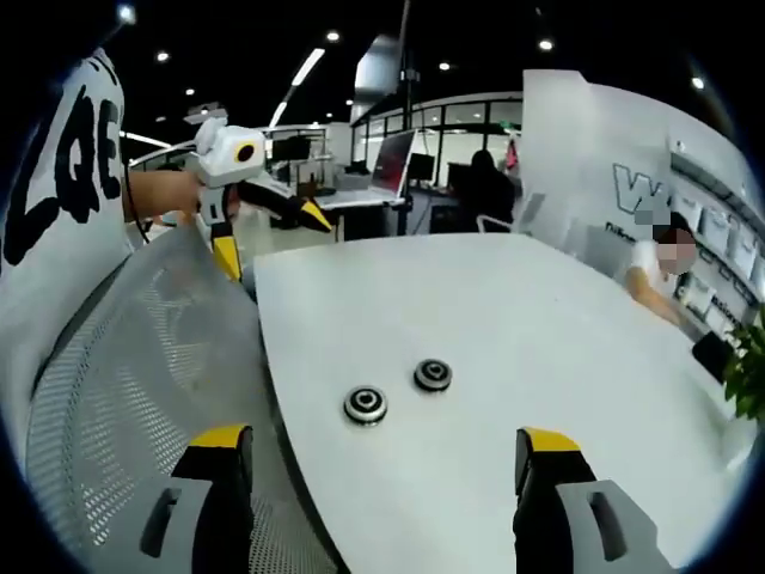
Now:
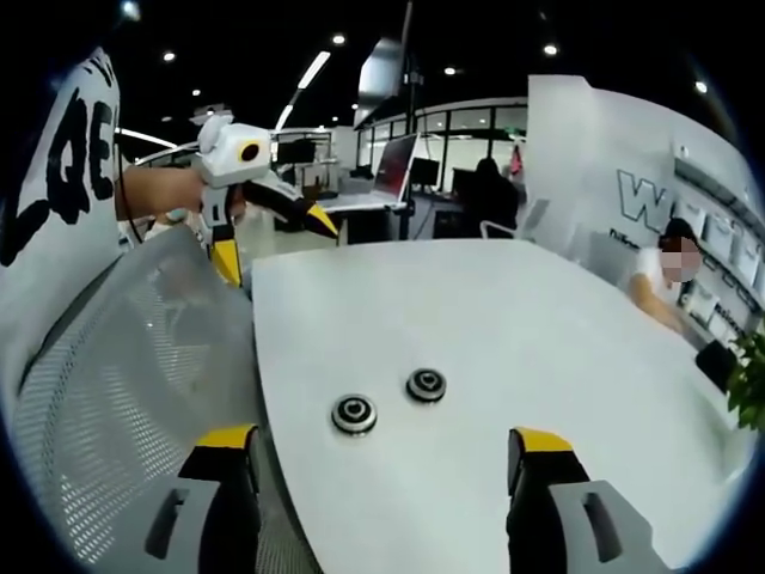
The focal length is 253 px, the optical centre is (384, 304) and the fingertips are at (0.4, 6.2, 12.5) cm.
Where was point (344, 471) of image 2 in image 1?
[357, 461]
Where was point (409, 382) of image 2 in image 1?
[416, 372]
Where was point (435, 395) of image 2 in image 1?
[442, 384]
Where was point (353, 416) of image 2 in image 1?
[365, 406]
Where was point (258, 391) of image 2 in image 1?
[268, 386]
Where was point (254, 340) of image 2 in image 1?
[261, 336]
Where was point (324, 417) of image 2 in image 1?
[336, 408]
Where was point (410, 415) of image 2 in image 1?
[418, 405]
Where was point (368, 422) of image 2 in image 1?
[379, 412]
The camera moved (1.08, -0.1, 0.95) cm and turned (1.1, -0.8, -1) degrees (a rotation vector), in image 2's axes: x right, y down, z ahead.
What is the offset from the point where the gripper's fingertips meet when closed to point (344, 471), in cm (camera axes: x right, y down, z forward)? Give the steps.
Match in image 1: (357, 461)
Lens distortion: too large to triangulate
Depth by eye ≈ 18.1 cm
Right of the camera ≈ -3.4 cm
Down from the camera ≈ 14.3 cm
Offset = (right, down, depth) − fingertips = (-3.4, 14.3, 18.1) − (0.4, 6.2, 12.5) = (-3.8, 8.1, 5.6) cm
Between the fingers? no
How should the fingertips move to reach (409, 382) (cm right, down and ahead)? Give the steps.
Match in image 1: (416, 372)
Lens distortion: too large to triangulate
Depth by eye ≈ 26.2 cm
Right of the camera ≈ 2.7 cm
Down from the camera ≈ 8.3 cm
Offset = (right, down, depth) − fingertips = (2.7, 8.3, 26.2) − (0.4, 6.2, 12.5) = (2.3, 2.1, 13.7) cm
Between the fingers? no
